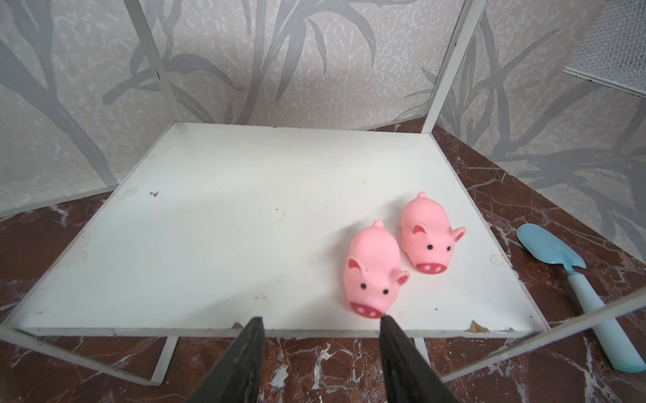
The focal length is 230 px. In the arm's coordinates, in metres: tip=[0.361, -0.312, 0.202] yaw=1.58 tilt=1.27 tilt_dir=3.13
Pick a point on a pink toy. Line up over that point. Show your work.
Pink toy: at (429, 238)
Going straight down, the gripper lands at: (316, 352)
Offset right in the image ≈ 0.066 m
Offset up in the image ≈ 0.050 m
Image right, in the arm's axes = (cos(yaw), sin(yaw)) = (cos(1.58), sin(1.58)) = (-0.009, 1.000)
Image up, in the arm's axes = (-sin(yaw), cos(yaw)) = (-1.000, -0.009)
Move = offset right × image right + offset up × image up = 0.066 × (-0.009, 1.000) + 0.050 × (-1.000, -0.009) = (-0.051, 0.066) m
Target = tip + move = (0.361, -0.312) + (-0.051, 0.066) = (0.310, -0.246) m
Length of the move = √((-0.051)² + 0.066²) = 0.083 m
Lined up before the move (within 0.02 m)? 0.083 ≥ 0.02, so no
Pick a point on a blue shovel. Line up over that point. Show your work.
Blue shovel: at (543, 245)
Going straight down, the gripper lands at: (316, 352)
Offset right in the image ≈ 0.361 m
Offset up in the image ≈ 0.173 m
Image right, in the arm's axes = (cos(yaw), sin(yaw)) = (cos(1.58), sin(1.58)) = (-0.009, 1.000)
Image up, in the arm's axes = (-sin(yaw), cos(yaw)) = (-1.000, -0.009)
Move = offset right × image right + offset up × image up = 0.361 × (-0.009, 1.000) + 0.173 × (-1.000, -0.009) = (-0.176, 0.359) m
Target = tip + move = (0.361, -0.312) + (-0.176, 0.359) = (0.185, 0.047) m
Length of the move = √((-0.176)² + 0.359²) = 0.400 m
Lined up before the move (within 0.02 m)? 0.400 ≥ 0.02, so no
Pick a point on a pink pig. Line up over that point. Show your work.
Pink pig: at (375, 276)
Going straight down, the gripper lands at: (316, 352)
Offset right in the image ≈ 0.029 m
Offset up in the image ≈ 0.026 m
Image right, in the arm's axes = (cos(yaw), sin(yaw)) = (cos(1.58), sin(1.58)) = (-0.009, 1.000)
Image up, in the arm's axes = (-sin(yaw), cos(yaw)) = (-1.000, -0.009)
Move = offset right × image right + offset up × image up = 0.029 × (-0.009, 1.000) + 0.026 × (-1.000, -0.009) = (-0.026, 0.029) m
Target = tip + move = (0.361, -0.312) + (-0.026, 0.029) = (0.335, -0.283) m
Length of the move = √((-0.026)² + 0.029²) = 0.039 m
Lined up before the move (within 0.02 m)? 0.039 ≥ 0.02, so no
